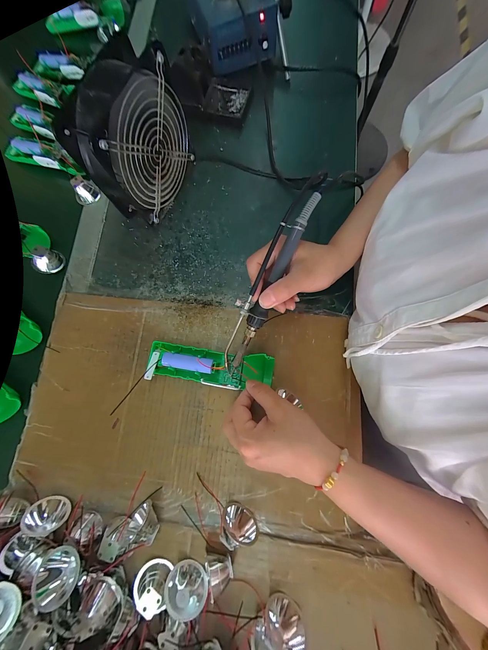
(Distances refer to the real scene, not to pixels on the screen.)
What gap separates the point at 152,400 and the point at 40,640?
0.22m

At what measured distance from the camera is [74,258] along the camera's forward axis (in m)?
0.35

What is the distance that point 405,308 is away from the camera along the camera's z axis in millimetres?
189

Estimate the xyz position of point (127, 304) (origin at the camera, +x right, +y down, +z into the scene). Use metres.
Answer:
(-0.164, -0.029, 0.329)

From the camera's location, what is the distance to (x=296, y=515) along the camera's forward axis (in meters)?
0.27

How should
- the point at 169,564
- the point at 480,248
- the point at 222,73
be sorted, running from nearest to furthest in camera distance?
the point at 480,248 → the point at 169,564 → the point at 222,73

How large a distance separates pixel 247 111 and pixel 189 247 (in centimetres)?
23.5

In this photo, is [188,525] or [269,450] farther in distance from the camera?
[188,525]

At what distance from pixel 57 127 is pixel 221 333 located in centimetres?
26.5

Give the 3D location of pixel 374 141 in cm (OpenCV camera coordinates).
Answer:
(61.2, -86.2, 109.6)

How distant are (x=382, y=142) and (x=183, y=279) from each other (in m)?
1.39

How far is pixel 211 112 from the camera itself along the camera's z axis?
0.35 meters

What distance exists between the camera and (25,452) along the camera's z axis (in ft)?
0.96

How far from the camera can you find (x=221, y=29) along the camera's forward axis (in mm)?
293

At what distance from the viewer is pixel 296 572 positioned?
24.8cm

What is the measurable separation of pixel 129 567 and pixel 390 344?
14.46 inches

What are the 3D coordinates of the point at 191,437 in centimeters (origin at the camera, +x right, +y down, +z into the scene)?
(-6.7, 14.4, 29.7)

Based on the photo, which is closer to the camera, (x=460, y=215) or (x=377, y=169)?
(x=460, y=215)

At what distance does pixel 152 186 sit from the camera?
303 mm

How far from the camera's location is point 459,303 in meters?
0.16

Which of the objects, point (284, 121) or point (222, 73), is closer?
point (222, 73)

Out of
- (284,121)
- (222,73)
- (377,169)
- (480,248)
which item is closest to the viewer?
(480,248)

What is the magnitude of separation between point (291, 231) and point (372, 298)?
10.4cm
